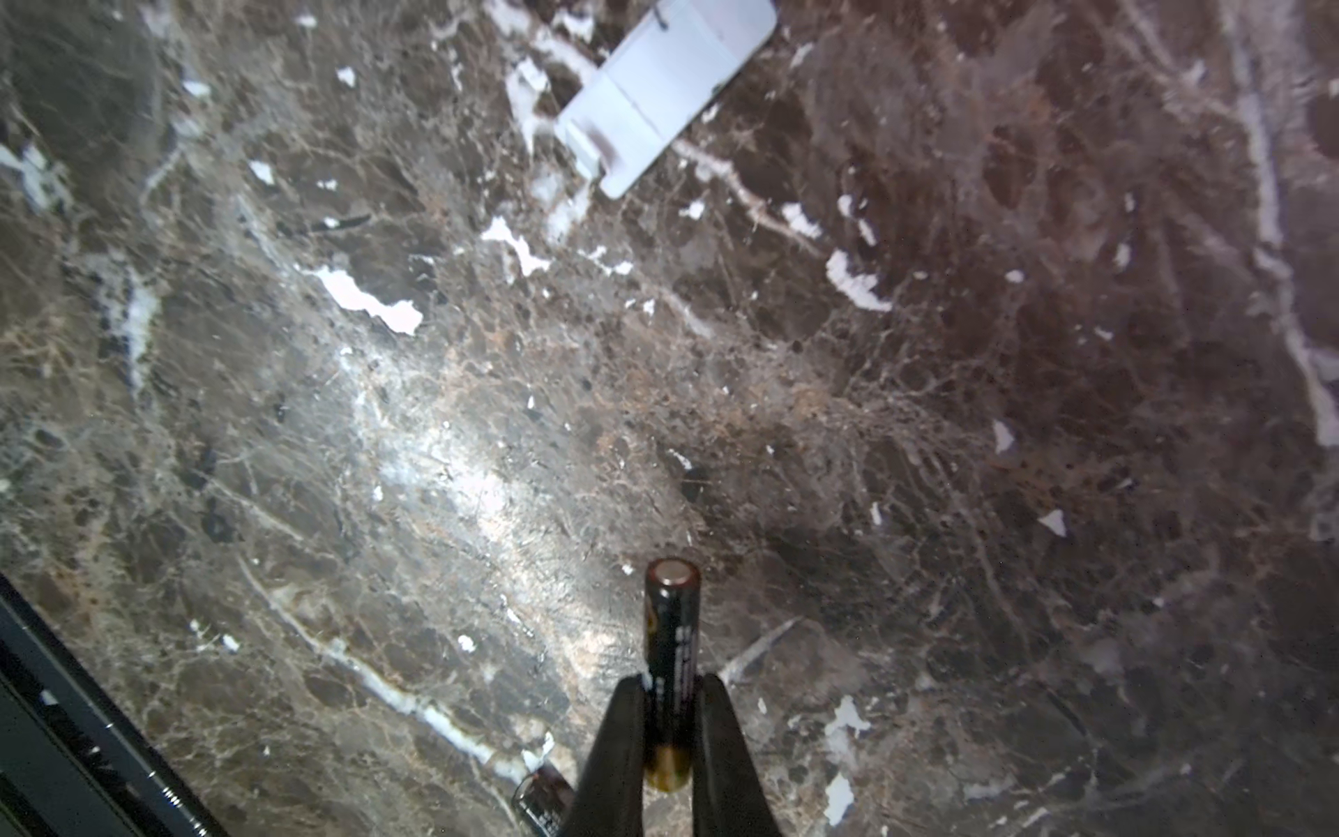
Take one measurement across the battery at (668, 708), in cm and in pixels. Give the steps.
Real size ≈ 4.5 cm
Opposite edges: (666, 792), (673, 558)
Size in the image = √((673 - 666)² + (792 - 558)²) = 234 px
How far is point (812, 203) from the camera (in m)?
0.127
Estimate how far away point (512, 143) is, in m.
0.127
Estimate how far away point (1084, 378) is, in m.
0.130
